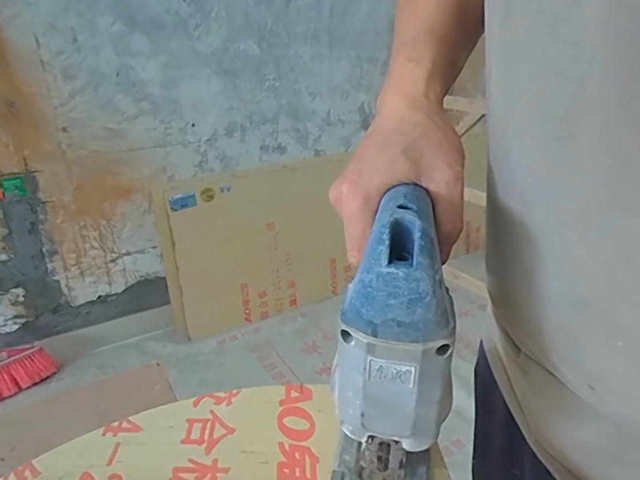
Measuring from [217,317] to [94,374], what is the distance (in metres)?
0.475

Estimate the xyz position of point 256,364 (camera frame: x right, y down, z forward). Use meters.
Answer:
(-0.234, 0.457, 1.571)

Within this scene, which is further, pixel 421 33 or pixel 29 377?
pixel 29 377

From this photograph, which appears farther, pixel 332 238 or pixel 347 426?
pixel 332 238

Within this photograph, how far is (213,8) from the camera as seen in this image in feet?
4.815

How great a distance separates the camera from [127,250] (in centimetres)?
154.8

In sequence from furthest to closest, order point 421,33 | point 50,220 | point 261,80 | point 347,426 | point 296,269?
point 296,269, point 261,80, point 50,220, point 421,33, point 347,426

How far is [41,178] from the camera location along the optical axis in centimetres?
130.7

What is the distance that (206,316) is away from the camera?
1642 mm

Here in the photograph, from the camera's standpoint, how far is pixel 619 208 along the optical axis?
0.201 metres

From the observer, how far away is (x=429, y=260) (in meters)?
0.225

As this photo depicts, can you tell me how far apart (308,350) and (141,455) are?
53.39 inches

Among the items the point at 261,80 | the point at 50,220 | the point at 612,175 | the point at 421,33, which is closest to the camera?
the point at 612,175

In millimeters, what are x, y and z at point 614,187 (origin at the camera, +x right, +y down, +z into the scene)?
(127, -23, 201)

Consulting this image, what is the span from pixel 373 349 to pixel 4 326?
1.584 metres

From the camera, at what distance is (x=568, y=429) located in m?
0.359

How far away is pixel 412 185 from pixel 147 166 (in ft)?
4.569

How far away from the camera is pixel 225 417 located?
1.190ft

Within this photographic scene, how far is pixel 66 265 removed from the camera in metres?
1.435

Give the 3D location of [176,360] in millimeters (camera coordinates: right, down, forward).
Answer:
(-524, 440, 1539)

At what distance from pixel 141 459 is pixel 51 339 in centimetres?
141.3

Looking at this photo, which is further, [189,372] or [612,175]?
[189,372]

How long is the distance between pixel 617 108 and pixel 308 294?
1723 mm
